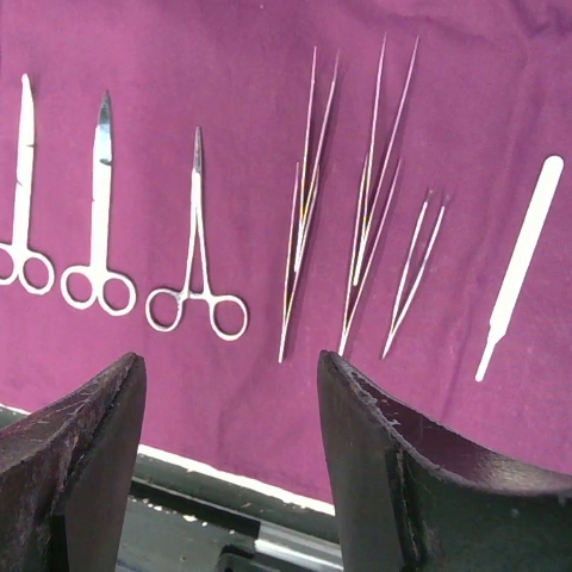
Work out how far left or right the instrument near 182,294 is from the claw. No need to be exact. Left by 34 millimeters
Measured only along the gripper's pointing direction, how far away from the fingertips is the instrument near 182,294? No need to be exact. Approximately 124 millimeters
